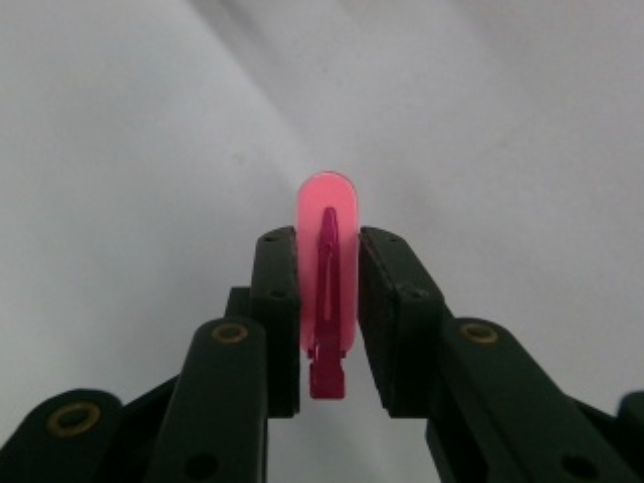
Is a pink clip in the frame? yes
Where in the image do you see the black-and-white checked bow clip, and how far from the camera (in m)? I can't find the black-and-white checked bow clip in this picture.
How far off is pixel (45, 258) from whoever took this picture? The camera is 0.144 metres from pixel (45, 258).
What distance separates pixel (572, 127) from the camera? The depth is 0.140 metres.
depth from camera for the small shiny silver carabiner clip No small shiny silver carabiner clip in view, so I can't say.
